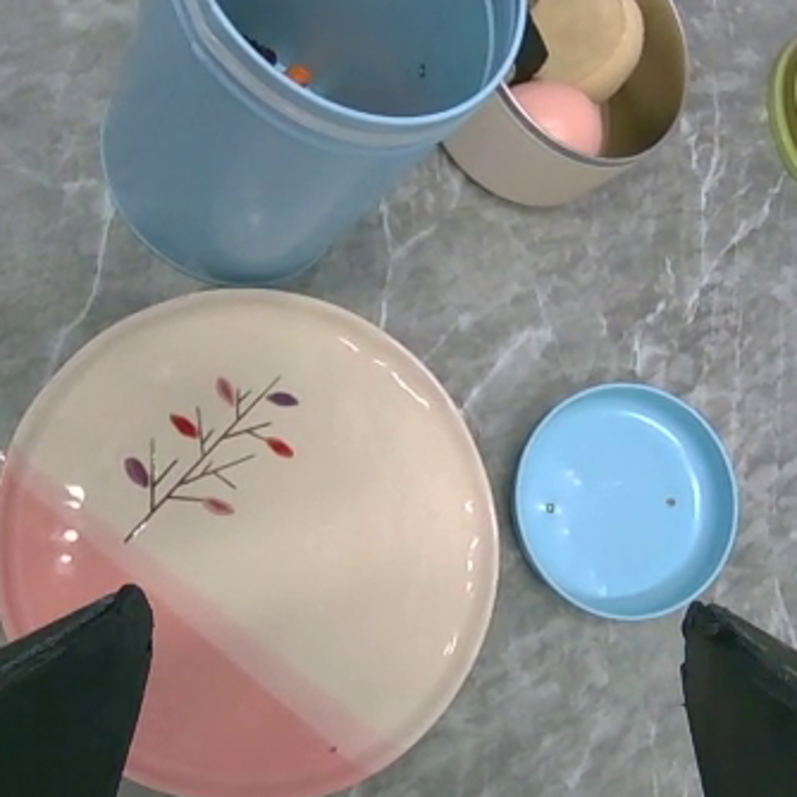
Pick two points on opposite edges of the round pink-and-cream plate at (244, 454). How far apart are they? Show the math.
True span ≈ 20.9 cm
Opposite edges: (87, 348), (419, 739)
Apparent span = √((419 − 87)² + (739 − 348)²) = 513 px
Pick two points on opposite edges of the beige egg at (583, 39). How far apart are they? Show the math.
True span ≈ 4.6 cm
Opposite edges: (545, 39), (643, 39)
Apparent span = 643 − 545 = 98 px
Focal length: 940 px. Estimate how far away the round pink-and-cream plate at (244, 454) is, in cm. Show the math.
Depth = focal length × true span / apparent span = 940 × 20.9 / 513 = 38.3 cm
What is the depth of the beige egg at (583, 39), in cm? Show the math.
Depth = focal length × true span / apparent span = 940 × 4.6 / 98 = 44.1 cm
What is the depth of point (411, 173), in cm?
44.0
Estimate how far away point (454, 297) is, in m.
0.45
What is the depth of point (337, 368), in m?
0.41
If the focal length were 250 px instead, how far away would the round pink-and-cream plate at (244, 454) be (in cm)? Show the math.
Depth = focal length × true span / apparent span = 250 × 20.9 / 513 = 10.2 cm
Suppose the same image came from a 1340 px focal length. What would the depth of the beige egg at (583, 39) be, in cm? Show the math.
Depth = focal length × true span / apparent span = 1340 × 4.6 / 98 = 62.9 cm
